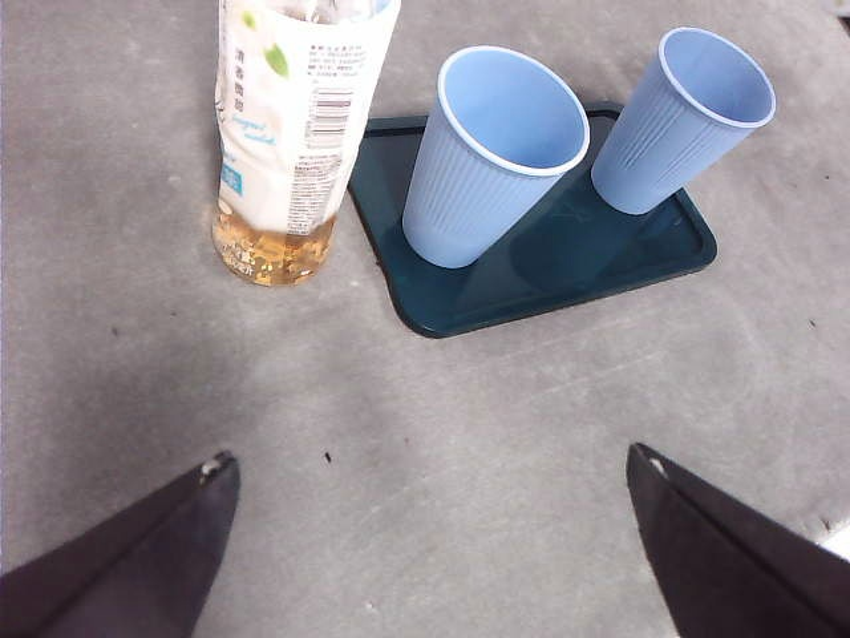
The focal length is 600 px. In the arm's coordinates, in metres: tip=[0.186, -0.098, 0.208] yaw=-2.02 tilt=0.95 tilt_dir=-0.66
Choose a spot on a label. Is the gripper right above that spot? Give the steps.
Label: pixel (296, 83)
Spot straight below the gripper: (321, 602)
Error right in the picture ≈ -0.044 m
Error up in the picture ≈ 0.153 m
Picture right, in the arm's axes = (cos(yaw), sin(yaw)) = (cos(-2.02), sin(-2.02)) = (-0.434, -0.901)
Picture up, in the arm's axes = (-sin(yaw), cos(yaw)) = (0.901, -0.434)
Move = error right * picture right + error up * picture up = -0.044 * (-0.434, -0.901) + 0.153 * (0.901, -0.434) = (0.157, -0.027) m
New position = tip + move = (0.186, -0.098) + (0.157, -0.027) = (0.343, -0.125) m
Length of the move = sqrt(0.157^2 + (-0.027)^2) = 0.159 m
Lined up (within 0.02 m)? 0.159 >= 0.02, so no
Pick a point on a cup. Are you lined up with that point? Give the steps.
Cup: pixel (509, 129)
Spot straight below the gripper: (321, 602)
Error right in the picture ≈ 0.074 m
Error up in the picture ≈ 0.242 m
Picture right, in the arm's axes = (cos(yaw), sin(yaw)) = (cos(-2.02), sin(-2.02)) = (-0.434, -0.901)
Picture up, in the arm's axes = (-sin(yaw), cos(yaw)) = (0.901, -0.434)
Move = error right * picture right + error up * picture up = 0.074 * (-0.434, -0.901) + 0.242 * (0.901, -0.434) = (0.186, -0.172) m
New position = tip + move = (0.186, -0.098) + (0.186, -0.172) = (0.372, -0.270) m
Length of the move = sqrt(0.186^2 + (-0.172)^2) = 0.253 m
Lined up (within 0.02 m)? 0.253 >= 0.02, so no
